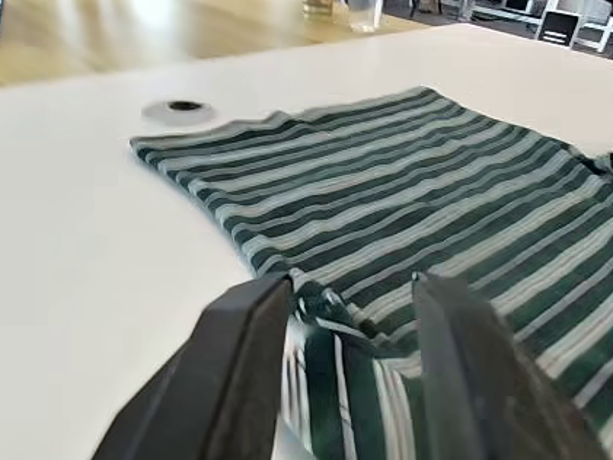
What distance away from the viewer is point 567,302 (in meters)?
0.228

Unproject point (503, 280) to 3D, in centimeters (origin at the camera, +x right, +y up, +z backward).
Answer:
(11.1, -2.8, -24.1)

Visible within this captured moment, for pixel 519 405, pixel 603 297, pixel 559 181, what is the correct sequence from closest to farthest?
pixel 519 405 < pixel 603 297 < pixel 559 181

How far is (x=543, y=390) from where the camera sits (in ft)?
0.197

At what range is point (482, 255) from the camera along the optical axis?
25.7 cm

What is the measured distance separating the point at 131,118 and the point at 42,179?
0.348ft

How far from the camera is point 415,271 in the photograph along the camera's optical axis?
0.244m

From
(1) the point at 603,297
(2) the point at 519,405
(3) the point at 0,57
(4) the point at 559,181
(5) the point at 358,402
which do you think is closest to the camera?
(2) the point at 519,405

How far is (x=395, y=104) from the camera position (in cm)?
45.8

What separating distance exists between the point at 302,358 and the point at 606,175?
0.306 metres

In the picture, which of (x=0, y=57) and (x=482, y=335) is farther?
(x=0, y=57)

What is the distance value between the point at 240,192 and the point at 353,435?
183mm

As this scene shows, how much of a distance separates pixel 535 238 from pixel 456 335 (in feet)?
0.785

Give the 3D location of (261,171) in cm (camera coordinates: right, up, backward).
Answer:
(-3.2, 4.3, -32.5)

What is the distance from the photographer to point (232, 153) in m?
0.342

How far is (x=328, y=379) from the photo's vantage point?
0.174 meters

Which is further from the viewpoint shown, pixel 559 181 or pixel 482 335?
pixel 559 181

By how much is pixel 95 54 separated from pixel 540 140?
0.470m

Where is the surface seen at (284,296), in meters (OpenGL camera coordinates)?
(-0.004, -0.013, -0.088)

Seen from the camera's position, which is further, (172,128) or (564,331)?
(172,128)

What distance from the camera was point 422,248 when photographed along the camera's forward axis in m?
0.260

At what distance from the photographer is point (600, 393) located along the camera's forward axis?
0.597ft

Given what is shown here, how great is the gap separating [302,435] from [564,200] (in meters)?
0.264
